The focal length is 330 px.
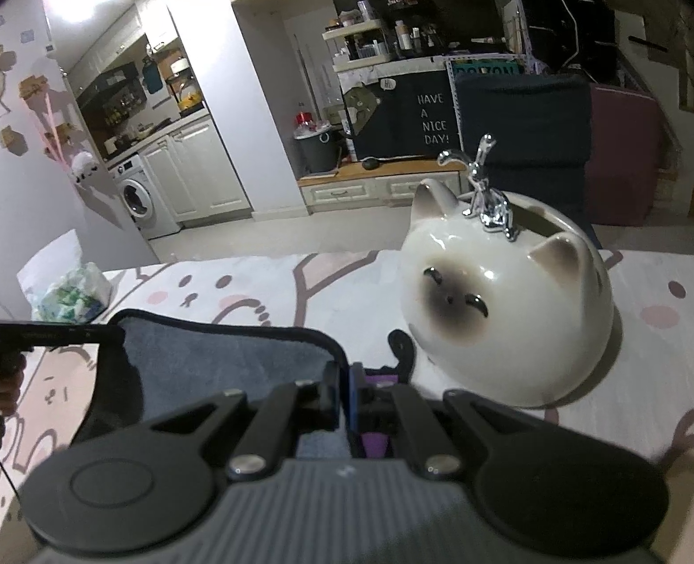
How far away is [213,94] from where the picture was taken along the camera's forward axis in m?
1.68

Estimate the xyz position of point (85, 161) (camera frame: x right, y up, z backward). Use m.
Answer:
(-0.846, 0.403, -0.763)

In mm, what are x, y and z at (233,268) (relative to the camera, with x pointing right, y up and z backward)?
(-152, 19, -423)

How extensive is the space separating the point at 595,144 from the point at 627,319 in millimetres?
1361

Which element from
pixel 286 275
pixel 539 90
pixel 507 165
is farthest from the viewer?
pixel 507 165

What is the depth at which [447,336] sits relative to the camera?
19.2cm

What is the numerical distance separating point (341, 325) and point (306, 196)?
1.90 metres

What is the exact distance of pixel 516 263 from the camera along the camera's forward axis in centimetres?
15.8

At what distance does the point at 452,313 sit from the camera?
183 mm

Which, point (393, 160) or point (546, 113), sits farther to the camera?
point (393, 160)

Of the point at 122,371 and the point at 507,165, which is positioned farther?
the point at 507,165

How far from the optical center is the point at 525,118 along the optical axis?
68.1 centimetres

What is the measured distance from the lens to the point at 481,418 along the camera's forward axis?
0.07 metres

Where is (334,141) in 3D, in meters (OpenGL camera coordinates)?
(-0.077, 0.874, -1.926)

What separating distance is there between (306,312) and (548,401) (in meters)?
0.23

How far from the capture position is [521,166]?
2.555ft

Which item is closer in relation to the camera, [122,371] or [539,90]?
[122,371]

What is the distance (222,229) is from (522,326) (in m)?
2.51

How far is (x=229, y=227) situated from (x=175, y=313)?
7.025ft

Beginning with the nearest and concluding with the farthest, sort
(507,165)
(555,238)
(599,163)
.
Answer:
(555,238) → (507,165) → (599,163)

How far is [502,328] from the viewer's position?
161 mm

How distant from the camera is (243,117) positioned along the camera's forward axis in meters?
1.76

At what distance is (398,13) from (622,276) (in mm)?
1749
